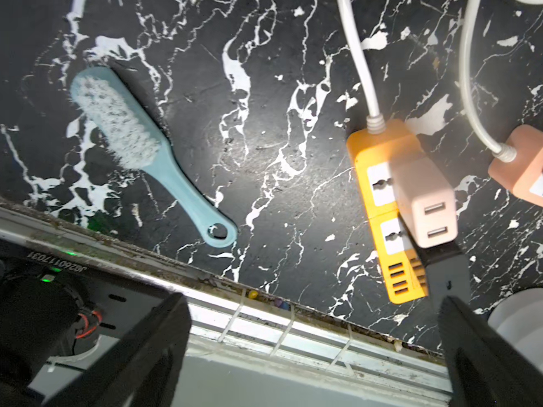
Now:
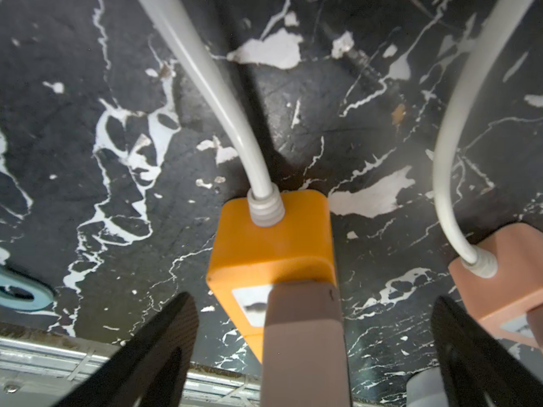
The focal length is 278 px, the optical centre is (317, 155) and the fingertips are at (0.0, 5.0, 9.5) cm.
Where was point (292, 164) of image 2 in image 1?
[384, 104]
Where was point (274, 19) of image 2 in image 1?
[375, 27]
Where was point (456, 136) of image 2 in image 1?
[467, 70]
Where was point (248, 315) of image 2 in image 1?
[374, 194]
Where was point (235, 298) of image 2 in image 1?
[368, 176]
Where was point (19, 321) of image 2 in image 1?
[207, 266]
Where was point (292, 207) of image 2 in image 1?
[389, 125]
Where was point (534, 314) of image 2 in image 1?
out of view
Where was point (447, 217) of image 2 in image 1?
[476, 123]
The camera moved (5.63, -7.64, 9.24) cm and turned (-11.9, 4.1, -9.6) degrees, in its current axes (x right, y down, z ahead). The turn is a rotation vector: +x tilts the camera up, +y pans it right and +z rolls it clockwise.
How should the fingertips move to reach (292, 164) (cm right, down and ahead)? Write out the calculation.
In image 1: (384, 104)
Lens distortion: small
With the camera's turn undone = (384, 104) rotated by (11.9, -4.1, 9.6) degrees = (379, 54)
Disparity in y = 54 − 164 = -110 px
Pixels from centre = 54 − 155 = -101 px
Depth = (focal length × move down − pixels from centre × move ahead) ÷ disparity = (278 × (-7.64) − (-101) × 9.24) ÷ (-110) = (-2123.92 − (-933.24)) ÷ (-110) = -1190.68 ÷ (-110) = 10.8 cm
Right of the camera = (x − centre x) × depth ÷ focal length = (292 − 317) × 10.8 ÷ 278 = -1.0 cm
Down from the camera = (y − centre y) × depth ÷ focal length = (164 − 155) × 10.8 ÷ 278 = 0.3 cm
From the fingertips = (right, down, depth) − fingertips = (-1.0, 0.3, 10.8) − (0.0, 5.0, 9.5) = (-1.0, -4.7, 1.3) cm
Is that point where the fingertips would close? no
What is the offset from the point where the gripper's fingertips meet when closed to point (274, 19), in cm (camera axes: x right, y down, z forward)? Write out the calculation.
In image 1: (375, 27)
Lens distortion: small
With the camera's turn undone = (375, 27) rotated by (11.9, -4.1, 9.6) degrees = (388, -37)
Disparity in x = 388 − 274 = 114 px
Pixels from centre = 388 − 317 = 71 px
Depth = (focal length × move right − pixels from centre × move ahead) ÷ disparity = (278 × 5.63 − 71 × 9.24) ÷ 114 = (1565.14 − 656.04) ÷ 114 = 909.1 ÷ 114 = 8.0 cm
Right of the camera ≈ -1.2 cm
Down from the camera ≈ -3.7 cm
From the fingertips = (right, down, depth) − fingertips = (-1.2, -3.7, 8.0) − (0.0, 5.0, 9.5) = (-1.2, -8.7, -1.5) cm
Is that point where the fingertips would close? no
